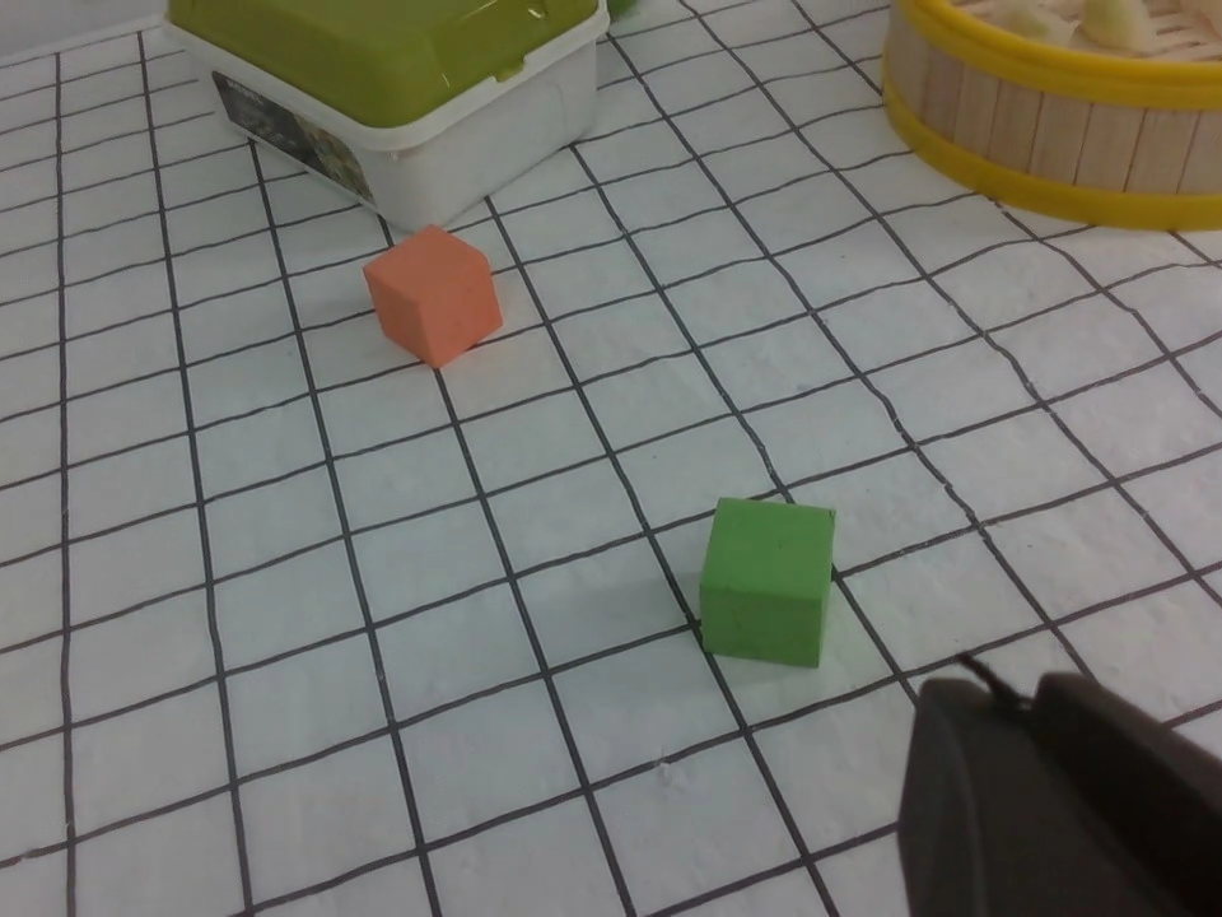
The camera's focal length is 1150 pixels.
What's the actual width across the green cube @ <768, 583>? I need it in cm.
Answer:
about 3.6 cm
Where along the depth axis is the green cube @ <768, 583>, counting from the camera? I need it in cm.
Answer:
about 32.2 cm
